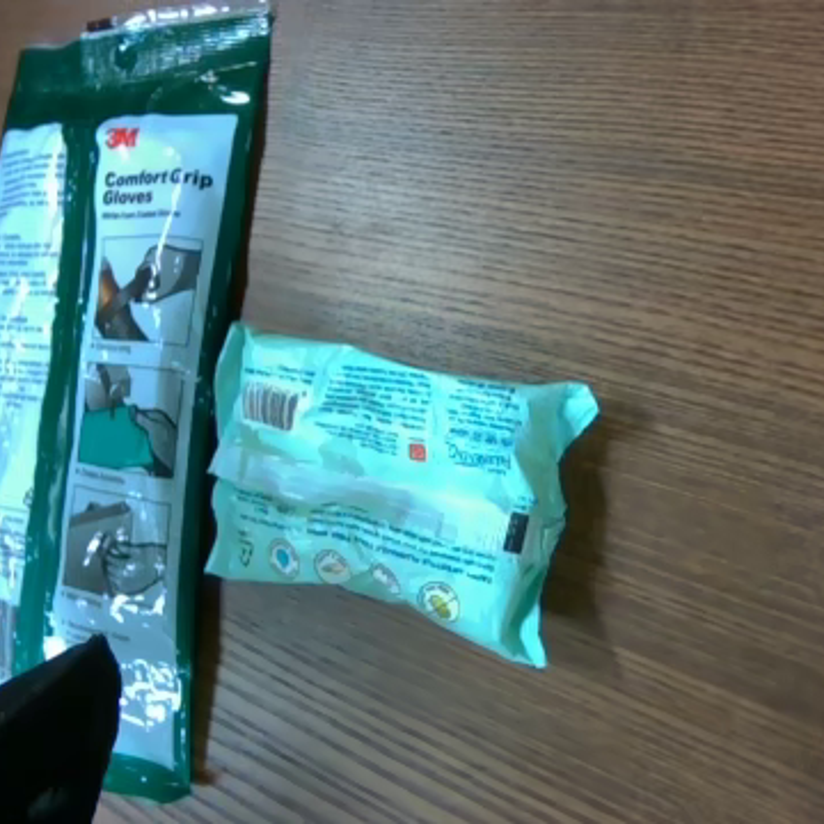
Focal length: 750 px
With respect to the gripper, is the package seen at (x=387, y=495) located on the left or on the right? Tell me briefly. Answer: Left, I think.
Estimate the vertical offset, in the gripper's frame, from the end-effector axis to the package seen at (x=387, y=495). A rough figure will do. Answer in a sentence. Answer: Move 0.04m down.
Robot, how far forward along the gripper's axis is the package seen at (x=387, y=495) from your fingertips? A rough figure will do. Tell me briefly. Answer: About 0.11m.
